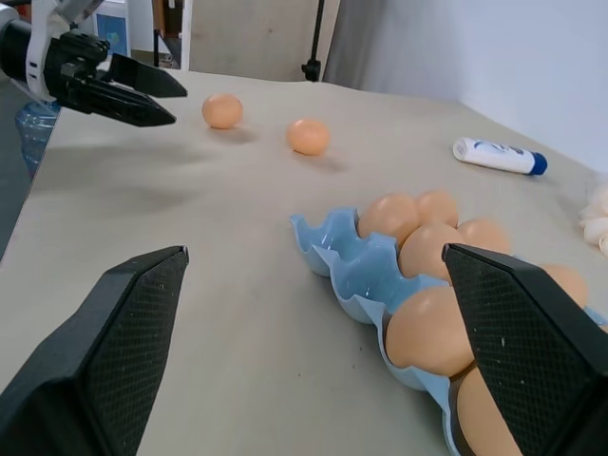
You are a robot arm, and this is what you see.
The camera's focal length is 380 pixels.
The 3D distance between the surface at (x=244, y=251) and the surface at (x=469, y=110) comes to 79 cm.
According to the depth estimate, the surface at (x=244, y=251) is 27 cm from the camera.
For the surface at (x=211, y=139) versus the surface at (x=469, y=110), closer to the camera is the surface at (x=211, y=139).
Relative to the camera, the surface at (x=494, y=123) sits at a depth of 80 cm.
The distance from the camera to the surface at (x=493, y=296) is 8 cm.
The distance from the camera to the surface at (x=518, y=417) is 7 cm.
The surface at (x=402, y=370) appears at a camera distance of 18 cm.
